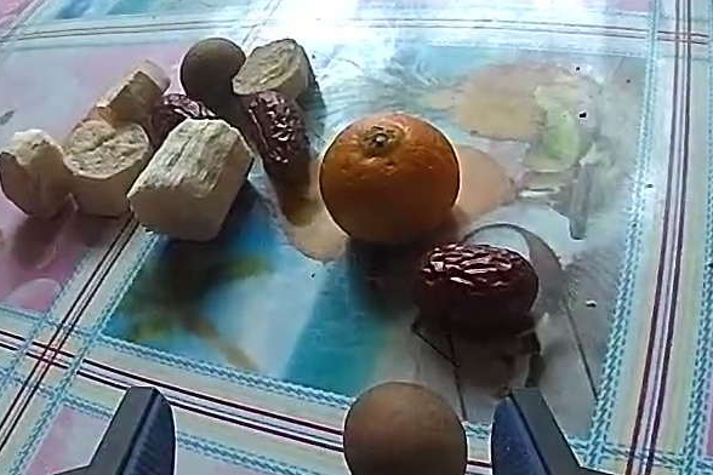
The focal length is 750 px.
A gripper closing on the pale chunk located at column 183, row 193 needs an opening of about 2.4 cm.
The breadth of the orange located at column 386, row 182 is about 3.4 cm.
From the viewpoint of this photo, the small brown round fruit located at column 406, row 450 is 13.2 cm away.
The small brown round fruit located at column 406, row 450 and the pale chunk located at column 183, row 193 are 9.2 cm apart.
